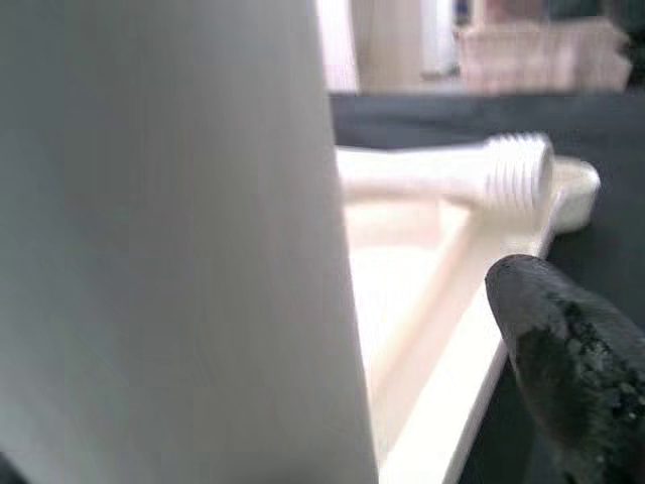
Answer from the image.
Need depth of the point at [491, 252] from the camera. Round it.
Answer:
10 inches
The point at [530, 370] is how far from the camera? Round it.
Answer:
3 inches
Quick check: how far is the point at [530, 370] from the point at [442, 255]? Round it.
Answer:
7 inches
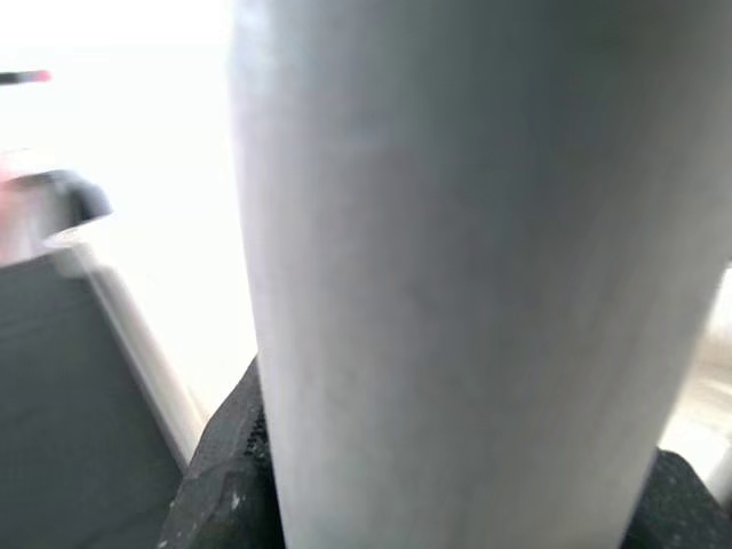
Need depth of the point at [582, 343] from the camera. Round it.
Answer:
2 inches
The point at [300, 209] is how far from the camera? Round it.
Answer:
2 inches
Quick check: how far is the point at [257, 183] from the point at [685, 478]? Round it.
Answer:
3 inches
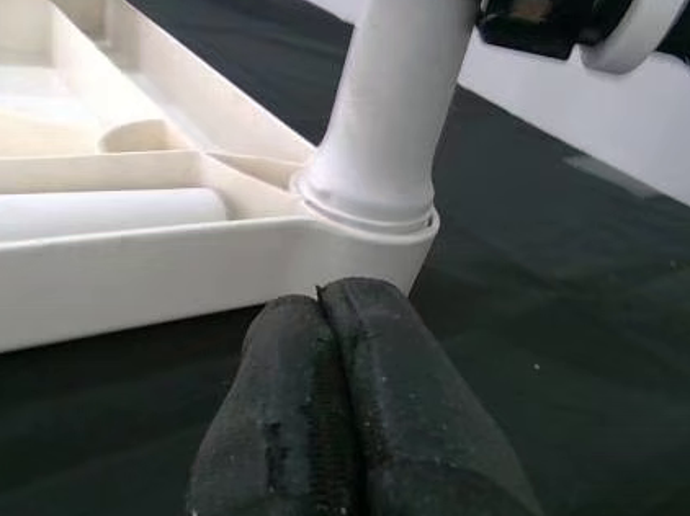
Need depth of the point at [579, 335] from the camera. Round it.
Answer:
12 inches
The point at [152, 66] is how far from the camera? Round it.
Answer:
16 inches
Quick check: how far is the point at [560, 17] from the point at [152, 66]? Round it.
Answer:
11 inches
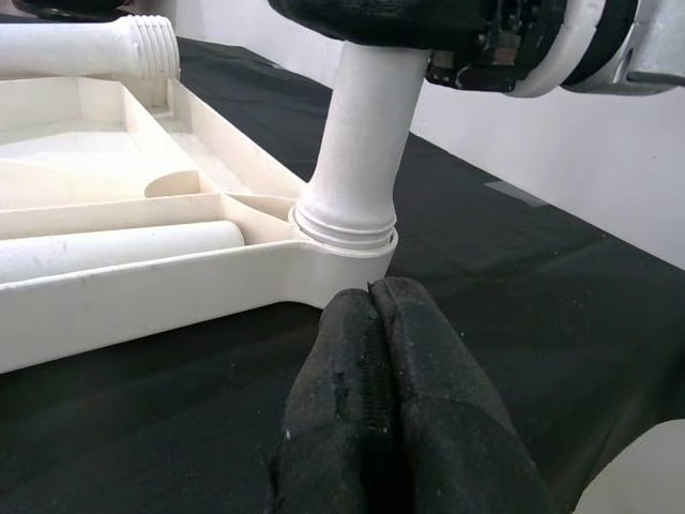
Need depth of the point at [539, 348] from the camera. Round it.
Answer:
10 inches
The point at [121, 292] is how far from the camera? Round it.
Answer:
6 inches
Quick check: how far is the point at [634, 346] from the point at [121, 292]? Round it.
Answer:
11 inches
